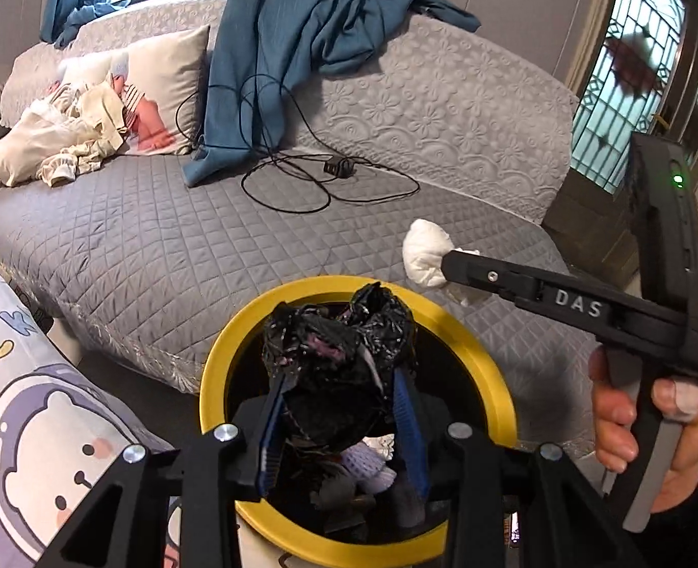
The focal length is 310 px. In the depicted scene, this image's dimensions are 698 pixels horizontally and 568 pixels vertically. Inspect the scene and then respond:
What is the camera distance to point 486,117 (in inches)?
27.11

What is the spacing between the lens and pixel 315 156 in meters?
0.790

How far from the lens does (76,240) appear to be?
0.401 metres

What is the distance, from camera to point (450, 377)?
0.312 m

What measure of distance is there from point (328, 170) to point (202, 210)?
1.093 feet

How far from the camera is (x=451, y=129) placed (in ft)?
2.353

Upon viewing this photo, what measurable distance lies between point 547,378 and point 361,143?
696 mm

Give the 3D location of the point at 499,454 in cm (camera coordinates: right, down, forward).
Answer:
(3.8, 4.2, 6.4)

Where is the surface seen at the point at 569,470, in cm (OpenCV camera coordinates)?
(5.6, 4.6, 5.4)

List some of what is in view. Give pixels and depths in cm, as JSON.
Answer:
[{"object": "black crumpled bag", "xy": [336, 357], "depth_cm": 10.9}, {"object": "round yellow-rimmed trash bin", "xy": [487, 357], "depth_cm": 29.2}]

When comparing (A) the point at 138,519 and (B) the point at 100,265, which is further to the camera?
(B) the point at 100,265

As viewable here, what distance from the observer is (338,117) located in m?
0.739

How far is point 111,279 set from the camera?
39.0cm

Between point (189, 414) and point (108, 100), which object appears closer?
point (189, 414)

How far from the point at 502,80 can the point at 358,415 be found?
910mm

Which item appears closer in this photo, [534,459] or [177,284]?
[534,459]

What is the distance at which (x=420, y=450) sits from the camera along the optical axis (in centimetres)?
7.1

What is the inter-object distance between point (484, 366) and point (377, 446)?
0.645 feet
